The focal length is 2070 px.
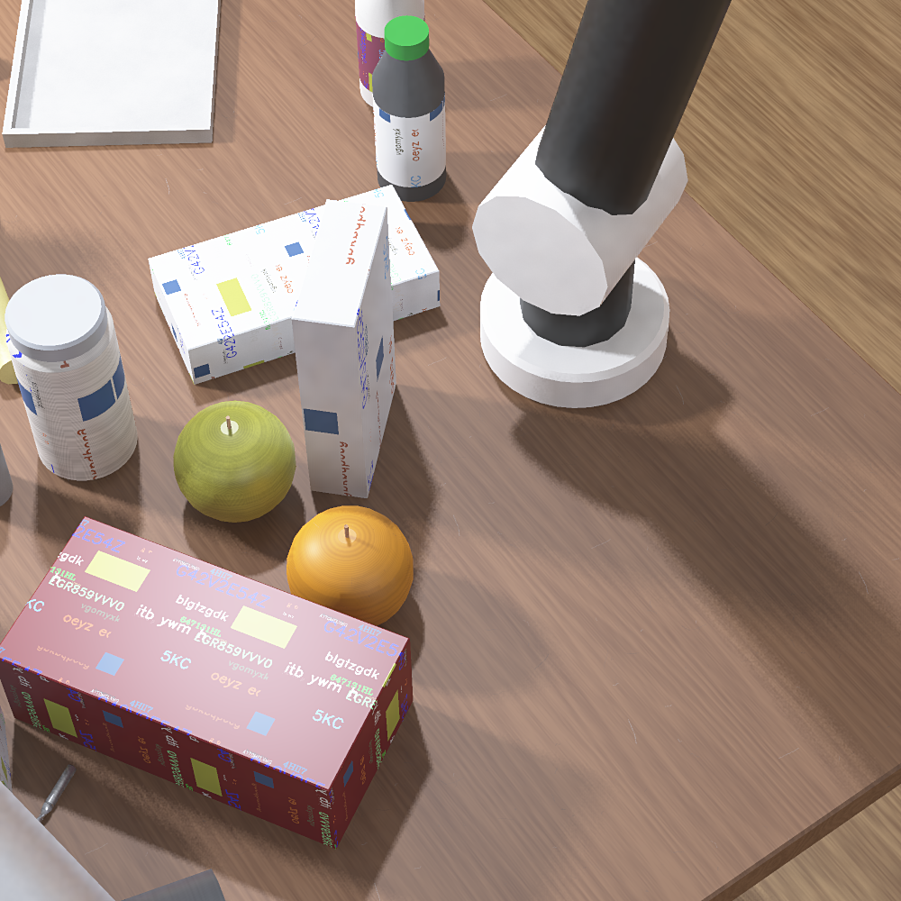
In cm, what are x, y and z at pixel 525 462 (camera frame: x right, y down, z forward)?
(4.9, 0.8, 134.6)

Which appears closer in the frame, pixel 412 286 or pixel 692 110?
pixel 412 286

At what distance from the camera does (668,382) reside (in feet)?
4.542

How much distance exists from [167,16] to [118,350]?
419 mm

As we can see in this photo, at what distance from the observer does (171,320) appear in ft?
4.562

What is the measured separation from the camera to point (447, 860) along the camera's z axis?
1180mm

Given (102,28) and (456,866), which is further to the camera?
(102,28)

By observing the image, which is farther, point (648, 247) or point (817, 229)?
point (817, 229)

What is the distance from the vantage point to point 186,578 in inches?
47.59

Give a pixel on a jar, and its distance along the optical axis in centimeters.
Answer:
[71,377], 125.1 centimeters

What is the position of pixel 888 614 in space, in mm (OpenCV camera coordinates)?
(269, 101, 1274)

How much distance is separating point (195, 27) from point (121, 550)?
0.534 m

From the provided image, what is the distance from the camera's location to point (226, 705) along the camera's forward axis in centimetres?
115.8

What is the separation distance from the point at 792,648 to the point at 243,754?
34.7cm

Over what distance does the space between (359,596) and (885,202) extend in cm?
153.1

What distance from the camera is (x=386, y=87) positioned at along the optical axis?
1.407 m

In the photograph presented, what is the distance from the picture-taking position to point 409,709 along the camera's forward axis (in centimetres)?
123.8

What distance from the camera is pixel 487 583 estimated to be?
129.1 cm
